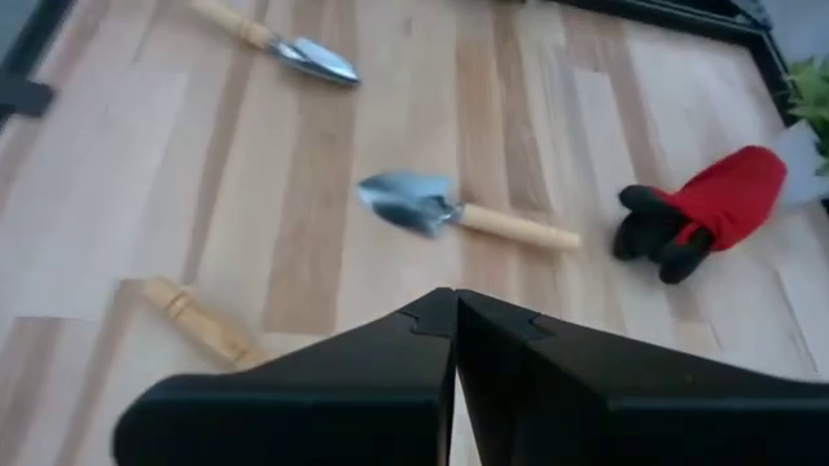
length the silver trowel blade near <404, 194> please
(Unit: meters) 0.073 m.
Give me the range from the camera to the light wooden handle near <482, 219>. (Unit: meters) 0.319 m.
